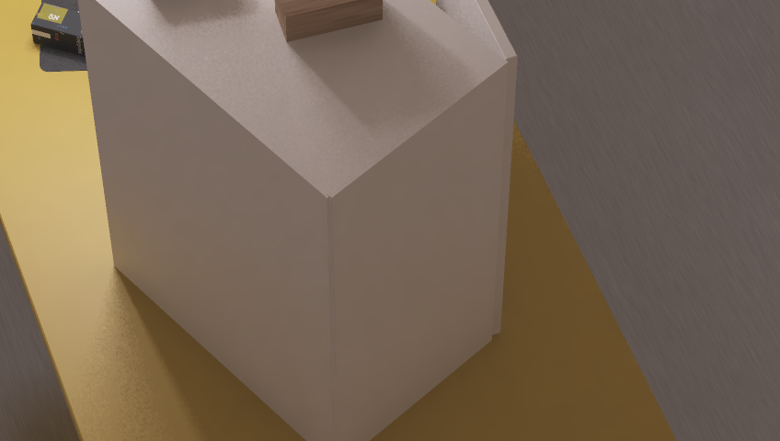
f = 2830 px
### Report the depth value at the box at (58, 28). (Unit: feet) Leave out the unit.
12.3

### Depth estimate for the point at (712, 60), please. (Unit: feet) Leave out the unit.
15.5

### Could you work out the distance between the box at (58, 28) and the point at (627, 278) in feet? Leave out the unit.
3.7

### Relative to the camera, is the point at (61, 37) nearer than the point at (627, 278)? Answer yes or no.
yes

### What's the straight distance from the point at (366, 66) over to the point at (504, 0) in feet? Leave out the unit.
5.8

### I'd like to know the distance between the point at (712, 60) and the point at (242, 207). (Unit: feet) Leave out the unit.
5.7

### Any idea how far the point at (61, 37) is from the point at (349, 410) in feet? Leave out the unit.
2.4

